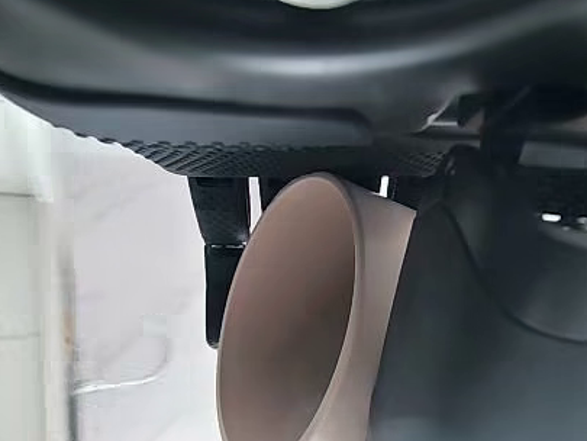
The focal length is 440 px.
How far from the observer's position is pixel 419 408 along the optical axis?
0.060 metres

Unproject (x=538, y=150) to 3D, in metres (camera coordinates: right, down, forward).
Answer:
(0.032, -0.009, 0.055)

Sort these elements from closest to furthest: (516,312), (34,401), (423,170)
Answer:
(516,312)
(423,170)
(34,401)

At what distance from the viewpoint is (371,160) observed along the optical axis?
0.358ft

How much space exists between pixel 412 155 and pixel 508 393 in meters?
0.063

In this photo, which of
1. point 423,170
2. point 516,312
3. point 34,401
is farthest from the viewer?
point 34,401

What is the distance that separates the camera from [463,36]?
0.050 m

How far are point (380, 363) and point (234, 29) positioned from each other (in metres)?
0.053

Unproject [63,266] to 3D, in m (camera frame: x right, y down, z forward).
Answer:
(-0.600, 0.123, 1.184)

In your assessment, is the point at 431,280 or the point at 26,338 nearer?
the point at 431,280

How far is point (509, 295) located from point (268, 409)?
93 millimetres

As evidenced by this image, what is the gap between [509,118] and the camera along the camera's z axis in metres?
0.057

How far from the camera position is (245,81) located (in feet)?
0.191

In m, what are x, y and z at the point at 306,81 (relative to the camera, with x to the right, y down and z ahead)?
(0.002, -0.017, 0.057)

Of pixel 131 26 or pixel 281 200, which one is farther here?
pixel 281 200

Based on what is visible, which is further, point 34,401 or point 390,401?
point 34,401

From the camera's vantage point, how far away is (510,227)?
5.1 centimetres

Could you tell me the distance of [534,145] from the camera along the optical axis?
0.181 ft

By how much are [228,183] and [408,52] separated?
98 mm

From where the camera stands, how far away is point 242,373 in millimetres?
130

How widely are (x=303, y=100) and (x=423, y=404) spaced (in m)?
0.046

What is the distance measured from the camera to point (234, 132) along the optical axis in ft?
0.224

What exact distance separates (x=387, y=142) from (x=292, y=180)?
34mm
